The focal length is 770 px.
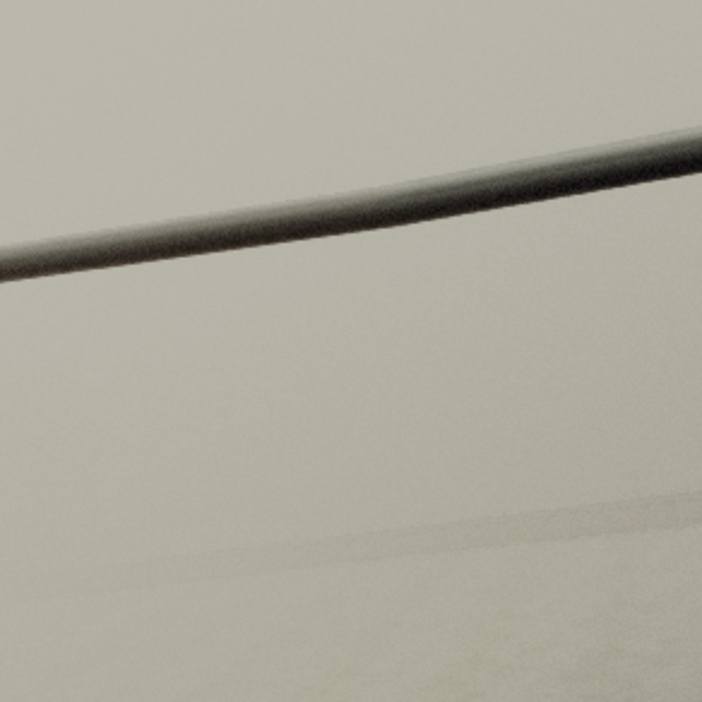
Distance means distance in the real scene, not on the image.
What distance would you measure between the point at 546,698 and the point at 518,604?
1023 centimetres

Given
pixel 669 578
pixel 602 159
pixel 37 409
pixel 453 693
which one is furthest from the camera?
pixel 37 409

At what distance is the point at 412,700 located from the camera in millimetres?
24858

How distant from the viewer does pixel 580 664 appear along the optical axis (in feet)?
80.3

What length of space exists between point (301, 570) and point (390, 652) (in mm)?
17496

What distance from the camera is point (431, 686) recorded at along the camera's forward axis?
25.7 metres

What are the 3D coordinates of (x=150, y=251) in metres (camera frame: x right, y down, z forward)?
(-0.40, -0.19, 1.77)

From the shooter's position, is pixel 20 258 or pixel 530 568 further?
pixel 530 568

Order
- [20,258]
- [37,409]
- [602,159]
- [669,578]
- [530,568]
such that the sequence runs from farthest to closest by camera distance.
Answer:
[37,409] > [530,568] > [669,578] > [20,258] > [602,159]

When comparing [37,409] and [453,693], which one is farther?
[37,409]

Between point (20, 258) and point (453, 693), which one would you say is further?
point (453, 693)
